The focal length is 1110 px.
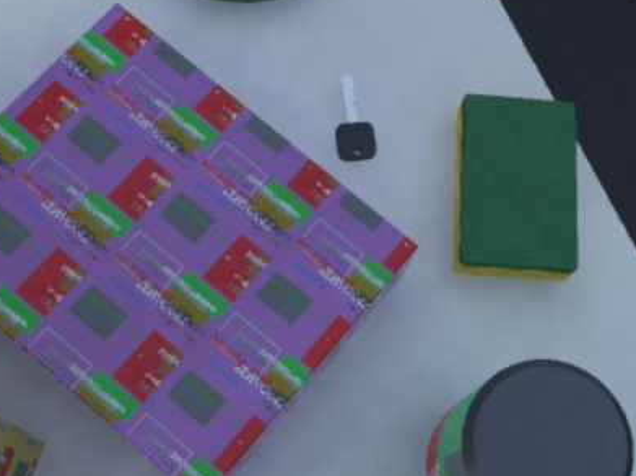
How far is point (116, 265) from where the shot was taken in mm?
530

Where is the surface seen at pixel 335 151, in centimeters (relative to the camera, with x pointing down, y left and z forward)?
(-4.8, -1.0, 61.4)

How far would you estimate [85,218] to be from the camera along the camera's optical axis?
0.54m

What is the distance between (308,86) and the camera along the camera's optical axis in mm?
624

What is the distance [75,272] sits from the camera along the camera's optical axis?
1.733ft

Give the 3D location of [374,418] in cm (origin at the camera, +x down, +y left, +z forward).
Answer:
(9.2, -2.9, 57.5)

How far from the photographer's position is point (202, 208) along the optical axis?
1.772 ft

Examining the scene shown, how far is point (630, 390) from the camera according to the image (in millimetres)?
586

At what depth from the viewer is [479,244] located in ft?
1.90

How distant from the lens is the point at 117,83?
55.6 centimetres

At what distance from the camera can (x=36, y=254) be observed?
0.53 metres
